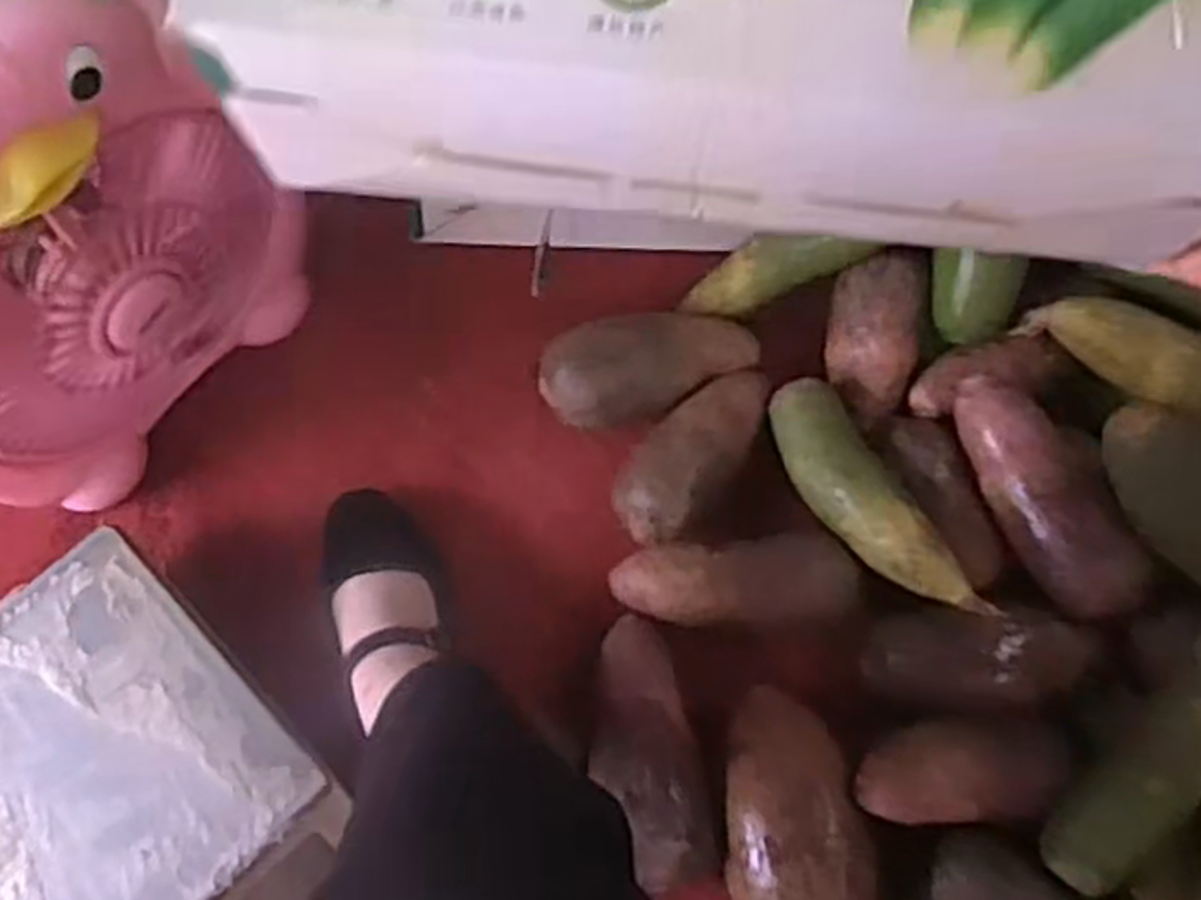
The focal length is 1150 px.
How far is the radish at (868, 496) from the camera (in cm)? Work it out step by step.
Opposite edges: (800, 378), (973, 613)
Real size ≈ 20.1 cm
Size in pixels = √((973 - 800)² + (613 - 378)²) = 292 px
Depth = focal length · real size / size in pixels = 1150 · 20.1 / 292 = 79.2 cm
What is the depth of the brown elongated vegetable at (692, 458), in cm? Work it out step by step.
Opposite edges: (766, 377), (628, 535)
Real size ≈ 15.4 cm
Size in pixels = √((766 - 628)² + (535 - 377)²) = 210 px
Depth = focal length · real size / size in pixels = 1150 · 15.4 / 210 = 84.3 cm
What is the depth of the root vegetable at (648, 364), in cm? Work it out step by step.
Opposite edges: (537, 385), (758, 347)
Real size ≈ 17.0 cm
Size in pixels = √((758 - 537)² + (385 - 347)²) = 224 px
Depth = focal length · real size / size in pixels = 1150 · 17.0 / 224 = 87.3 cm
